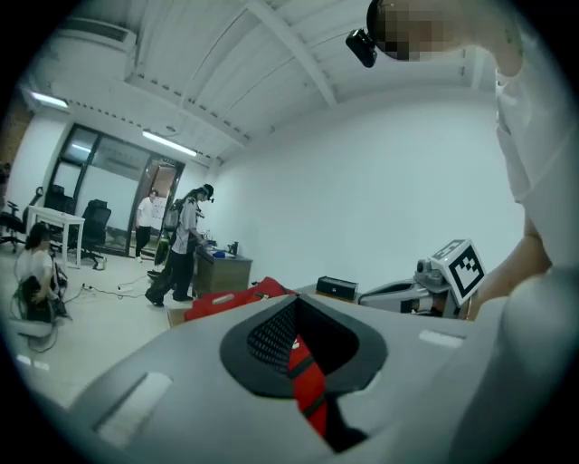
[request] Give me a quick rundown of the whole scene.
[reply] It's a wide fisheye view of a bright room with white walls and a white beamed ceiling. A pale tabletop fills the foreground, with a person leaning in at the right. Other people, office chairs, a white table and glass doors are visible toward the left.
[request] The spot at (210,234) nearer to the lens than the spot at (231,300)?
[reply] no
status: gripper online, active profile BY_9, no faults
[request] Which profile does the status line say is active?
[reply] The active profile is BY_9.
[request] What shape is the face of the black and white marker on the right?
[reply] Square, seen at a tilt.
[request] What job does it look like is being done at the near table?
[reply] Someone seems to be handling a red and black strap at a dark, open holder on the table.
